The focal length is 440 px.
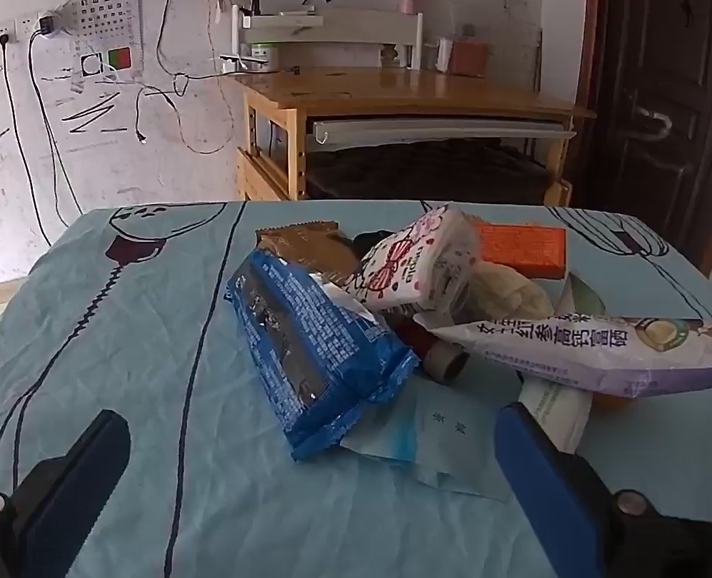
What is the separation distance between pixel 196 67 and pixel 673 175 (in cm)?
191.4

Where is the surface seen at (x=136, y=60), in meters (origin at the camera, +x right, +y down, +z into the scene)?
(-0.710, -0.769, 1.179)

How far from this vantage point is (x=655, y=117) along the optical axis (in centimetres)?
146.1

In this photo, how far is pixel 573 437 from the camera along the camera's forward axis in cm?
15.6

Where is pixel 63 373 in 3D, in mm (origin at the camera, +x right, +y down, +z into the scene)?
(-149, 44, 185)

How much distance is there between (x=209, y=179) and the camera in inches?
59.23

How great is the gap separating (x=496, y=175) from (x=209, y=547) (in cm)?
138.4

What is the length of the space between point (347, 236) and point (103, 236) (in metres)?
0.189

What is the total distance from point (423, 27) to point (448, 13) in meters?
0.161

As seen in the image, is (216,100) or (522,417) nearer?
(522,417)

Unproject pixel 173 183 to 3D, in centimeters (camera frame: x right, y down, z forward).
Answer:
(-65.1, -38.4, 145.4)

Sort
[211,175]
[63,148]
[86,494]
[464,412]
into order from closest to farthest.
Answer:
1. [86,494]
2. [464,412]
3. [63,148]
4. [211,175]

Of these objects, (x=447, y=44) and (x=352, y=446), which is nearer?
(x=352, y=446)

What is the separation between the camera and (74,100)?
1.140m

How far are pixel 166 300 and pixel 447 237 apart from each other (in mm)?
166

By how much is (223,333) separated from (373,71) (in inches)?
55.94

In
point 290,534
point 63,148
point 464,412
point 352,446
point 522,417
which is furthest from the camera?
point 63,148

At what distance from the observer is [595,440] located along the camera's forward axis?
17.9 centimetres

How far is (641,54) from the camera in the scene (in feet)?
4.619

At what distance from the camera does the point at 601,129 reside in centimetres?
174.2

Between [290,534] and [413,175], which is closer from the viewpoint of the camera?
[290,534]

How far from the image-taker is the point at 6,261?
127.1 centimetres

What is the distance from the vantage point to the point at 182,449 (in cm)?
16.1
